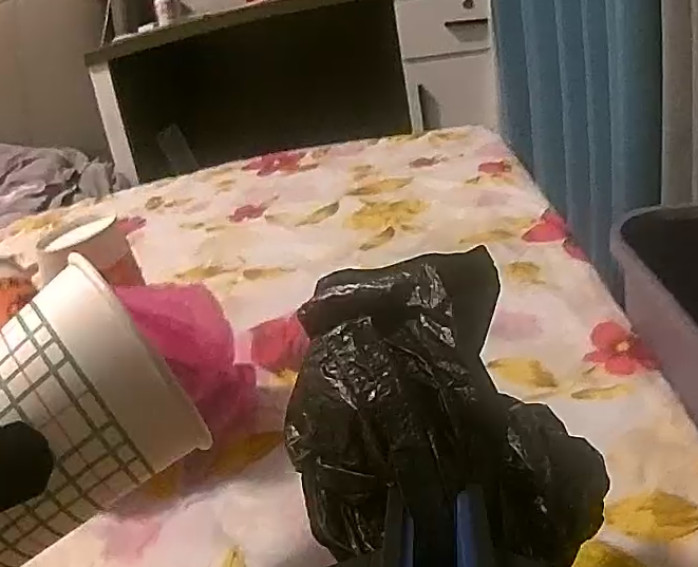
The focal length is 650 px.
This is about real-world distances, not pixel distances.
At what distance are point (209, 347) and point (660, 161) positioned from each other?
485mm

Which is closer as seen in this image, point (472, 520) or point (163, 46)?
point (472, 520)

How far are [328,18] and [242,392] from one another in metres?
1.39

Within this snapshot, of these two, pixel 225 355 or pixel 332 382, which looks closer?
pixel 332 382

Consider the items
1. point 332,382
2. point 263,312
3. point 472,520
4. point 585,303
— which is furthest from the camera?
point 263,312

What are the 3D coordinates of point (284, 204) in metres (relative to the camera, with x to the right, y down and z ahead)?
(-0.056, -0.069, 0.561)

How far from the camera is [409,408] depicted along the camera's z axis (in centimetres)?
12.1

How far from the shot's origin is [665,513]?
7.92 inches

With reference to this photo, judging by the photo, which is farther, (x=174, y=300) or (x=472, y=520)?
(x=174, y=300)

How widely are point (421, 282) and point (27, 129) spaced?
1.86 m

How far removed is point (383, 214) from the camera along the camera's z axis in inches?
19.62

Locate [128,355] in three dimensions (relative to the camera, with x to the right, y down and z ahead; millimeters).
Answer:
(-54, 16, 153)

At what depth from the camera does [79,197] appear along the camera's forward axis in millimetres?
1436

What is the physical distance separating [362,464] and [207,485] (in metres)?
0.17

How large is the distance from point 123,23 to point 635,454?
71.73 inches

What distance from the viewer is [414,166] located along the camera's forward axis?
23.18 inches

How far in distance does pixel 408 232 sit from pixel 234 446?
0.738 feet

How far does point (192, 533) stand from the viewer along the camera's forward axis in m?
0.24

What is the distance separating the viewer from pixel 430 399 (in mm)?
123

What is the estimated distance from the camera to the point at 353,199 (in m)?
0.54

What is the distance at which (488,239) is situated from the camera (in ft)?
1.39

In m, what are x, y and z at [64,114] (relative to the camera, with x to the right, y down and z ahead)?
(-0.800, -0.483, 1.668)

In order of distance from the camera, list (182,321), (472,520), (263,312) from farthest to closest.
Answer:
(263,312)
(182,321)
(472,520)
